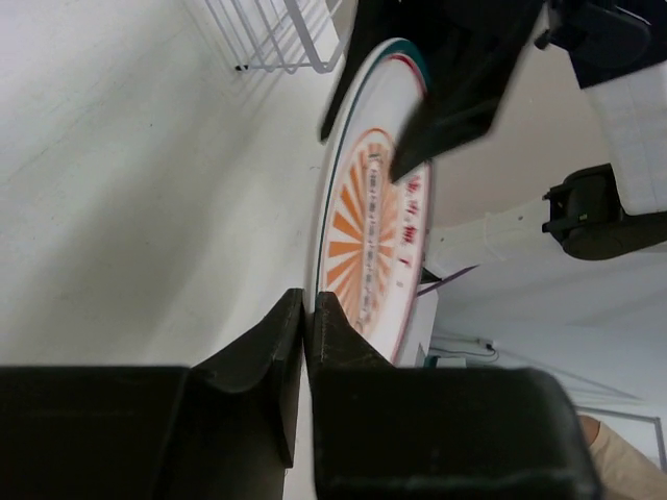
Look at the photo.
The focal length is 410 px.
Can you measure the surface at [436, 438] to the surface at [317, 347]?
0.06 meters.
From the viewpoint of this shot, is the surface at [388, 317] under 0.1 meters away? Reply YES or NO.
NO.
Which has the lower depth value, the surface at [418, 107] or the surface at [436, 438]?
The surface at [436, 438].
How far off is the surface at [199, 455] from whoever took this picture?
0.04 meters.
Find the distance between the surface at [292, 272] and the camera.
0.56 meters.
Which one is closer to the lens, the surface at [645, 188] or the surface at [317, 347], in this image?
The surface at [317, 347].
how far is it the surface at [418, 107] to the surface at [388, 317]
0.12 meters.
